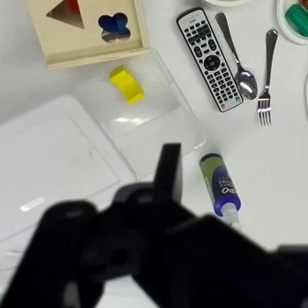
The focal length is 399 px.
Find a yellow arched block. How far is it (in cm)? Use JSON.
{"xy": [127, 85], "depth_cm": 68.2}
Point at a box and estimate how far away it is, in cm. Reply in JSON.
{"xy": [172, 131], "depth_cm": 78.1}
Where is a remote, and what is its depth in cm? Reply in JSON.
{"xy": [211, 60], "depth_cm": 71.0}
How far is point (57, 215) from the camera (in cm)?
10.5
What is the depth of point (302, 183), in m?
0.928
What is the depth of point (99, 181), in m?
0.643
